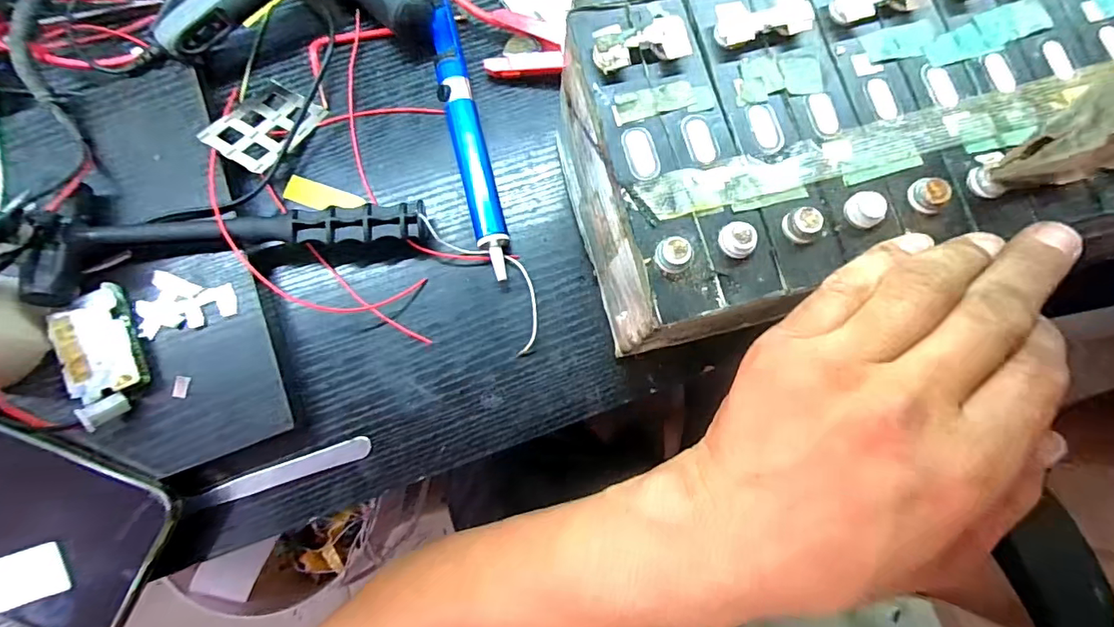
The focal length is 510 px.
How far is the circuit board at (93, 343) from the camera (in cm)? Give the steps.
Edge pixels: (94, 290), (128, 391)
Physical span ≈ 5.7 cm
Span in the image = √((128 − 94)² + (391 − 290)²) = 107 px
Distance = focal length × physical span / span in the image = 510 × 5.7 / 107 = 27.2 cm
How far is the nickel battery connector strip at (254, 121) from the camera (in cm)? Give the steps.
Edge pixels: (196, 136), (327, 110)
Physical span ≈ 8.3 cm
Span in the image = √((327 − 196)² + (136 − 110)²) = 134 px
Distance = focal length × physical span / span in the image = 510 × 8.3 / 134 = 31.6 cm
